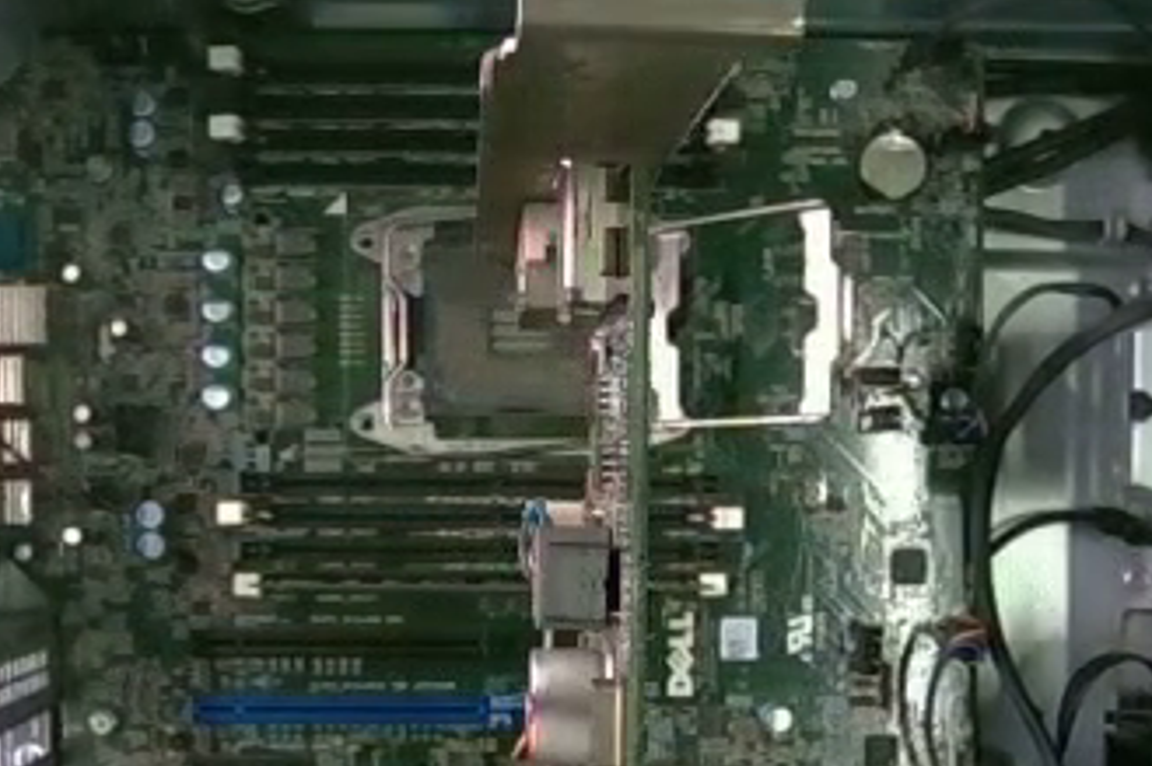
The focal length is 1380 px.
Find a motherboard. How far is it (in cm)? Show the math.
Location: (302, 424)
Edges: (34, 569), (954, 541)
Apparent span = √((954 - 34)² + (569 - 541)²) = 920 px
Real span ≈ 28.5 cm
Distance from the camera = focal length × real span / apparent span = 1380 × 28.5 / 920 = 42.8 cm
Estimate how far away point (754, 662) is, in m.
0.43
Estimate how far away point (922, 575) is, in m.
0.43
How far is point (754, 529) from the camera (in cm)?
42.6
